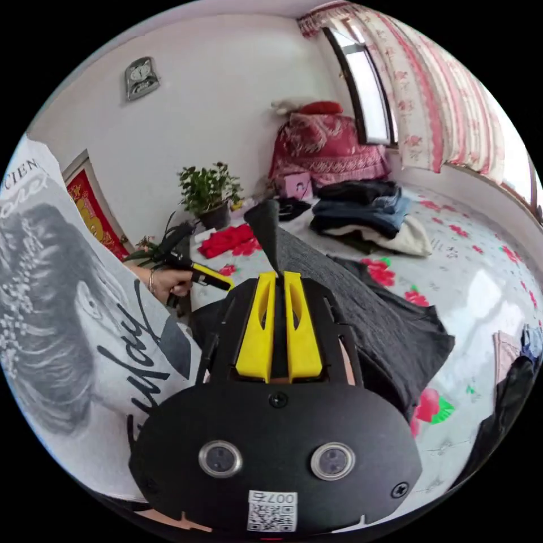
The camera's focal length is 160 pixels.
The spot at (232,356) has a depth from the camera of 6.3 cm.
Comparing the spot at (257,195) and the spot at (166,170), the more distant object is the spot at (257,195).
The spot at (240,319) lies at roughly 8.0 cm from the camera.
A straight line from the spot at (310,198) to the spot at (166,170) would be 120.0 cm long.
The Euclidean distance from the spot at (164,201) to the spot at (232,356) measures 151.7 cm.
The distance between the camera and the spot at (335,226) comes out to 59.5 cm.
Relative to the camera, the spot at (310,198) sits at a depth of 110.3 cm.
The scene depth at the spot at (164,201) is 107.7 cm.
